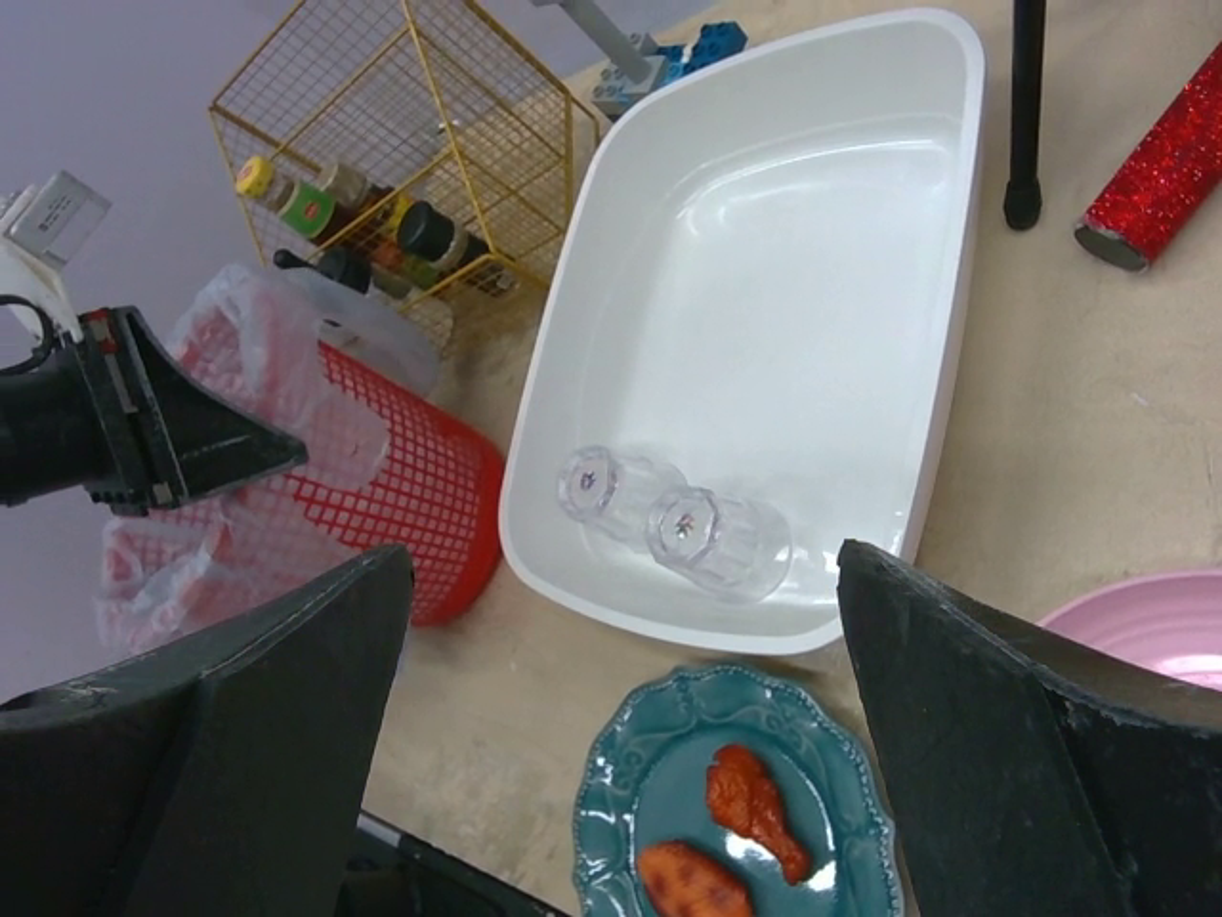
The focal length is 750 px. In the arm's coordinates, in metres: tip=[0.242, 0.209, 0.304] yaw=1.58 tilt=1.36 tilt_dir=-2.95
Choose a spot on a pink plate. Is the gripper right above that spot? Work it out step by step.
Pink plate: pixel (1156, 621)
Spot straight below the gripper: (1019, 699)
Gap right in the picture ≈ 0.062 m
Gap up in the picture ≈ 0.025 m
Picture right, in the arm's axes = (cos(yaw), sin(yaw)) = (cos(1.58), sin(1.58)) = (-0.009, 1.000)
Picture up, in the arm's axes = (-sin(yaw), cos(yaw)) = (-1.000, -0.009)
Move = gap right * picture right + gap up * picture up = 0.062 * (-0.009, 1.000) + 0.025 * (-1.000, -0.009) = (-0.026, 0.062) m
Target = tip + move = (0.242, 0.209) + (-0.026, 0.062) = (0.216, 0.271) m
Length of the move = sqrt((-0.026)^2 + 0.062^2) = 0.067 m
Lined up (within 0.02 m)? 0.067 >= 0.02, so no
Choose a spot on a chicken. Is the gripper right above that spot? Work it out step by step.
Chicken: pixel (684, 883)
Spot straight below the gripper: (1019, 699)
Gap right in the picture ≈ -0.176 m
Gap up in the picture ≈ -0.084 m
Picture right, in the arm's axes = (cos(yaw), sin(yaw)) = (cos(1.58), sin(1.58)) = (-0.009, 1.000)
Picture up, in the arm's axes = (-sin(yaw), cos(yaw)) = (-1.000, -0.009)
Move = gap right * picture right + gap up * picture up = -0.176 * (-0.009, 1.000) + (-0.084) * (-1.000, -0.009) = (0.086, -0.175) m
Target = tip + move = (0.242, 0.209) + (0.086, -0.175) = (0.328, 0.034) m
Length of the move = sqrt(0.086^2 + (-0.175)^2) = 0.195 m
Lined up (within 0.02 m)? 0.195 >= 0.02, so no
